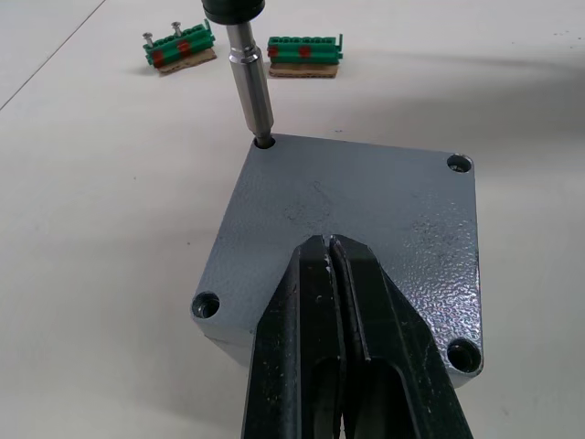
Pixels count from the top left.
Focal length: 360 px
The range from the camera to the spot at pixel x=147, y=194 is 200 mm.
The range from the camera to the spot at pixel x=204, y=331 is 99 mm.
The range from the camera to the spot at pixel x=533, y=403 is 132 mm.
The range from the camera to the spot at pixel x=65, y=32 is 299 mm.
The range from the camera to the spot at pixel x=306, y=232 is 108 mm.
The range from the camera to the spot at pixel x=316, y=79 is 239 mm.
